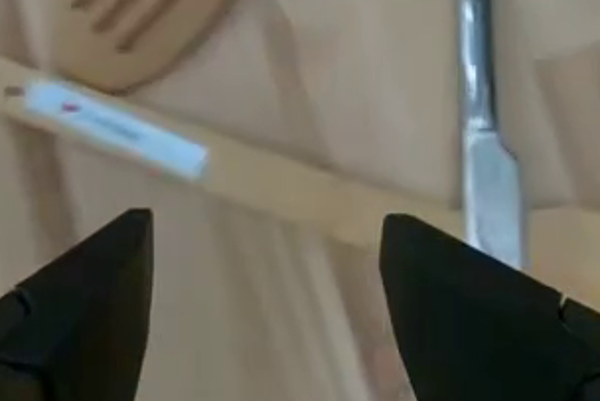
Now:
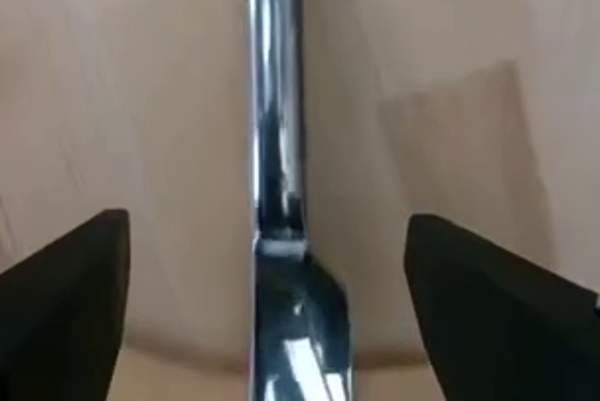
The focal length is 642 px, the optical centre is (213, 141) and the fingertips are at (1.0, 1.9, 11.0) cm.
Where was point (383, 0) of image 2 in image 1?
[534, 7]
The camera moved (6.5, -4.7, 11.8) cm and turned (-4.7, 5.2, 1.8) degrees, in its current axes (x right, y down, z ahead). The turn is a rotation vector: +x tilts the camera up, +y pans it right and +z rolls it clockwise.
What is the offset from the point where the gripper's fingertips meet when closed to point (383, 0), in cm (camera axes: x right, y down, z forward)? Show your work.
Same point in image 1: (534, 7)
Lens distortion: small
Corrected for the turn = (534, 7) rotated by (4.7, -5.2, -1.8) degrees = (465, -52)
Disparity in x = 465 - 383 = 82 px
Pixels from centre = 465 - 213 = 252 px
Depth = (focal length × move right - pixels from centre × move ahead) / disparity = (642 × 6.5 - 252 × 11.8) / 82 = (4173 - 2973.6) / 82 = 1199.4 / 82 = 14.6 cm
Right of the camera = (x - centre x) × depth / focal length = (383 - 213) × 14.6 / 642 = 3.9 cm
Down from the camera = (y - centre y) × depth / focal length = (0 - 141) × 14.6 / 642 = -3.2 cm
Offset = (right, down, depth) - fingertips = (3.9, -3.2, 14.6) - (1.0, 1.9, 11.0) = (2.9, -5.1, 3.6) cm
Would closing now pinch that exact spot? no
